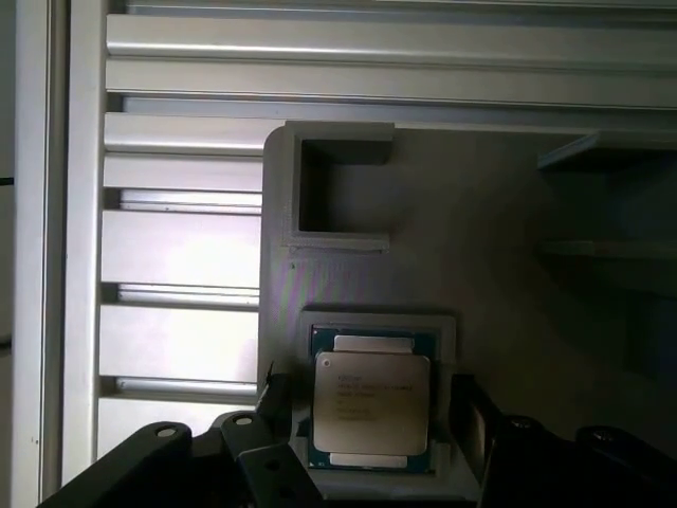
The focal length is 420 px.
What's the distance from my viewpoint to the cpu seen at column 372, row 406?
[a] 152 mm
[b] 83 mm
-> [a] 152 mm
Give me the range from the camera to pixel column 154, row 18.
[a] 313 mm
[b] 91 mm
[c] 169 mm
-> [c] 169 mm
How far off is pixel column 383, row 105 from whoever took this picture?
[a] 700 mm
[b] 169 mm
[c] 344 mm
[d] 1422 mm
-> [b] 169 mm
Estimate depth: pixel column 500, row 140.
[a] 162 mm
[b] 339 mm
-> [a] 162 mm
